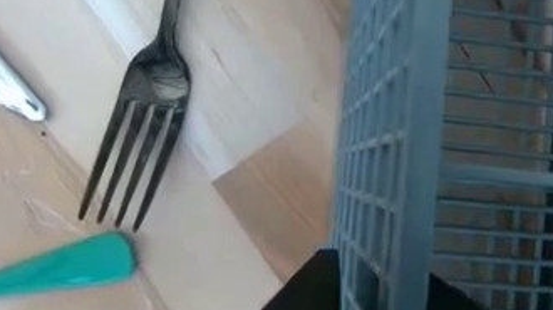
1. How far do I need to slide sideways to line up with the dark fork near 139,134? No need to be exact. Tell me briefly.
Best guess: 75 mm left.
2. how far in front of the tool tip is the dark fork near 139,134, along the approach
No need to be exact. Tell me briefly.
Looks like 101 mm.
